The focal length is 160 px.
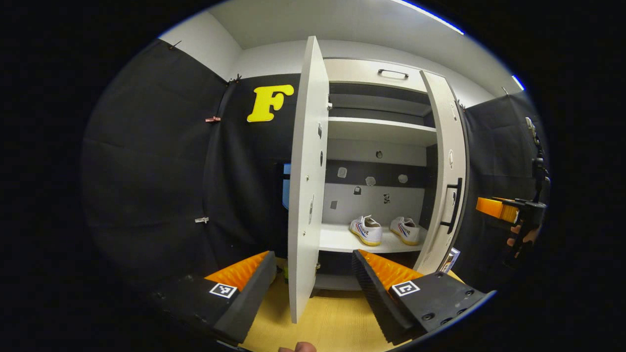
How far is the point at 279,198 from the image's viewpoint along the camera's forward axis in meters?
0.899

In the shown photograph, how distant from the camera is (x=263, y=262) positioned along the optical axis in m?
0.113

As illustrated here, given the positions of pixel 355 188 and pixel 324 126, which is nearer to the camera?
pixel 324 126

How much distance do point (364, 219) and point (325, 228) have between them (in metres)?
0.177

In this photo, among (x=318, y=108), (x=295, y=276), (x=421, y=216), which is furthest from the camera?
(x=421, y=216)

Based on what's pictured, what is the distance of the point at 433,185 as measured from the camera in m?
0.542

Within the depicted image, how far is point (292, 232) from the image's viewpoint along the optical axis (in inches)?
8.14

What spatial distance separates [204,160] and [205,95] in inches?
20.26

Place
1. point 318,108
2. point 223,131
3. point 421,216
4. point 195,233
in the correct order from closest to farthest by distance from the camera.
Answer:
point 318,108 < point 421,216 < point 195,233 < point 223,131

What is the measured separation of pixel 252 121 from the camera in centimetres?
92.3

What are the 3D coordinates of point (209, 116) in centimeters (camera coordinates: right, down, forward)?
(-69.6, -45.5, 82.9)

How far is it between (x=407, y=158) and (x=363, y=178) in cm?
24.1

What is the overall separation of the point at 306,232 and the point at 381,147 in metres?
0.584

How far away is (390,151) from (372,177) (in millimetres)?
161

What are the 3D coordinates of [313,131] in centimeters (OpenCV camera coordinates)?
(0.1, -8.9, 26.6)

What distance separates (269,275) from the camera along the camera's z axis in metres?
0.112

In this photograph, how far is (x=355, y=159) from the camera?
68.9cm

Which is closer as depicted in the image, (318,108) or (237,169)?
(318,108)

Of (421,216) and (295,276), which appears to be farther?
(421,216)

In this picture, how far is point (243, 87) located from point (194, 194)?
36.24 inches

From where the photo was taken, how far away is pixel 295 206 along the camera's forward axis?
0.207m

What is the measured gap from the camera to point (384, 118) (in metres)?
0.658

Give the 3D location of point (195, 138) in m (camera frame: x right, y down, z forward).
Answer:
(-0.711, -0.262, 0.736)
